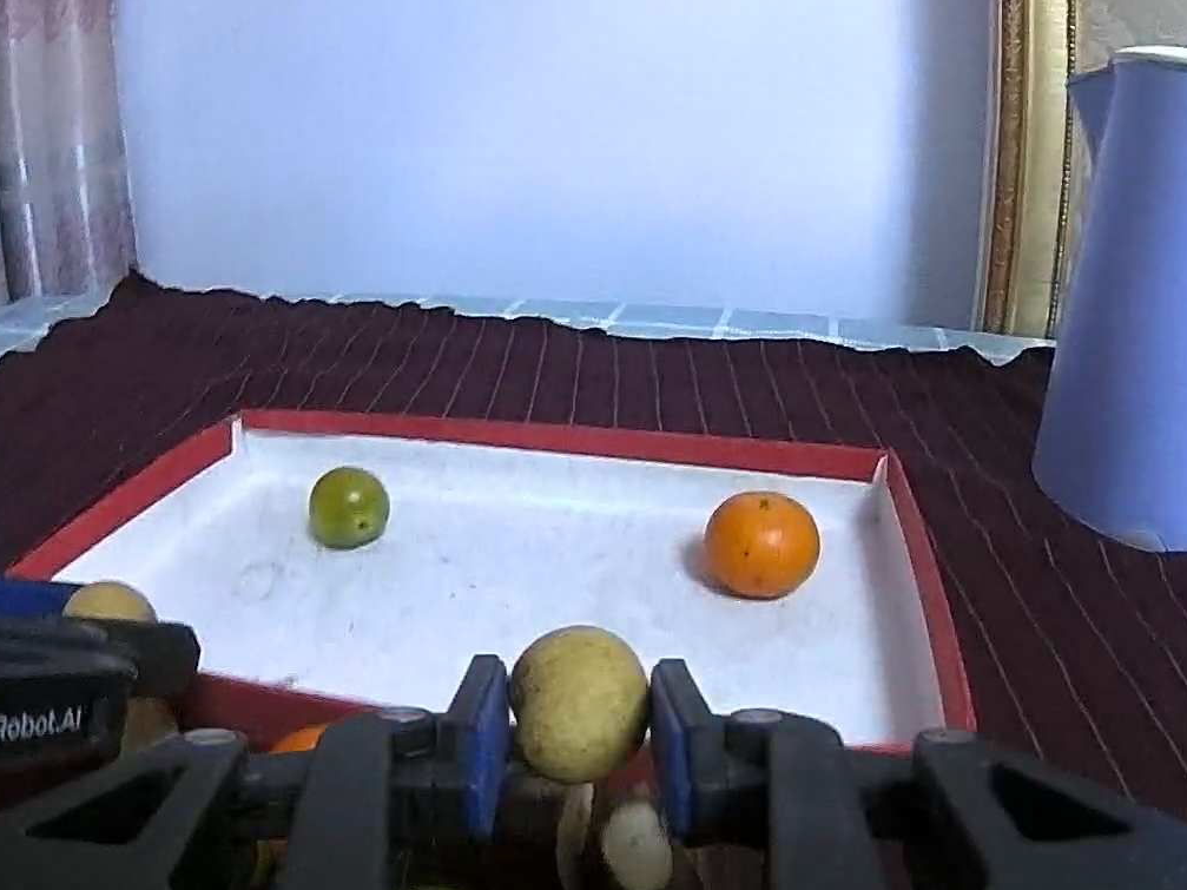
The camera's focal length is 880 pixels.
1. Nudging the green lime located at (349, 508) so it sits further from the image's vertical centre line means moving it which way, right or left?
Left
2. Which edge of the image, right or left, should be trimmed inward to remove the green lime while keeping the orange located at (762, 540)?
Left
